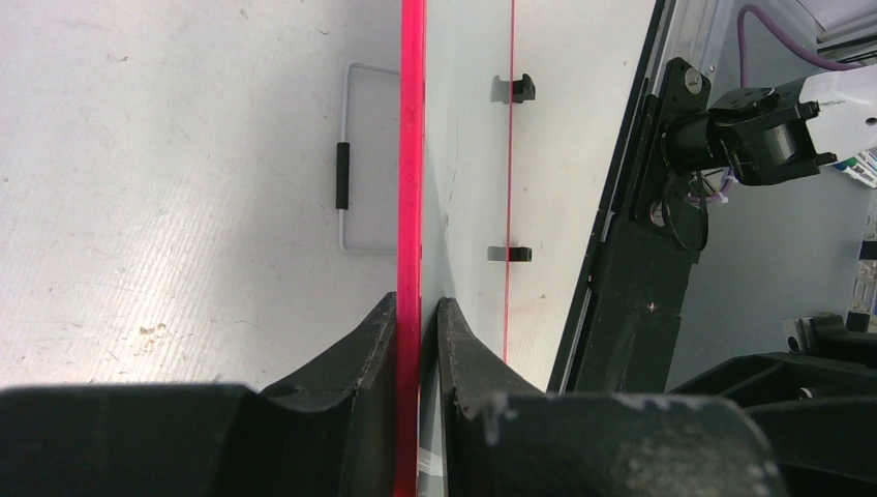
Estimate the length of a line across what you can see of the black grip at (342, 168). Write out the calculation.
Actual size: about 5.3 cm
Endpoints: (342, 142), (342, 208)
Apparent size = 208 - 142 = 66 px
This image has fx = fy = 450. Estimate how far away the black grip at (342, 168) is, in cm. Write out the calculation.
Distance = focal length * actual size / apparent size = 450 * 5.3 / 66 = 36.1 cm
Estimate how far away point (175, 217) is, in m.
0.31
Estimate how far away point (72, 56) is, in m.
0.28
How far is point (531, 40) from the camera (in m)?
0.43
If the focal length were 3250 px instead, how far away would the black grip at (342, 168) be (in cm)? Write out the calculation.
Distance = focal length * actual size / apparent size = 3250 * 5.3 / 66 = 261.0 cm
